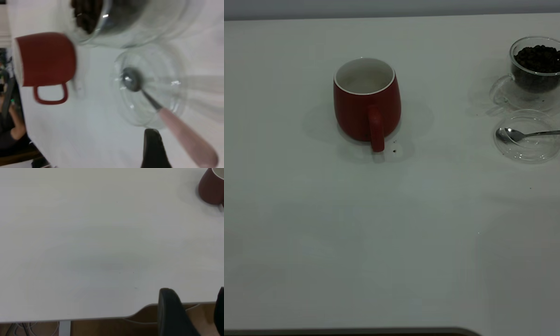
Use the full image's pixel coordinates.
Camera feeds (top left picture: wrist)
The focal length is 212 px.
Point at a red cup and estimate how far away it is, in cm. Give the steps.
Position in the image: (45, 57)
Opposite edges: (44, 33), (44, 104)
Span in the image = 104 - 33 = 71 px
Physical span ≈ 11.8 cm
Distance = focal length × physical span / span in the image = 212 × 11.8 / 71 = 35.2 cm
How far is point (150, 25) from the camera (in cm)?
20.2
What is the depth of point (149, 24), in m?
0.20
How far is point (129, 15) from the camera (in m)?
0.14
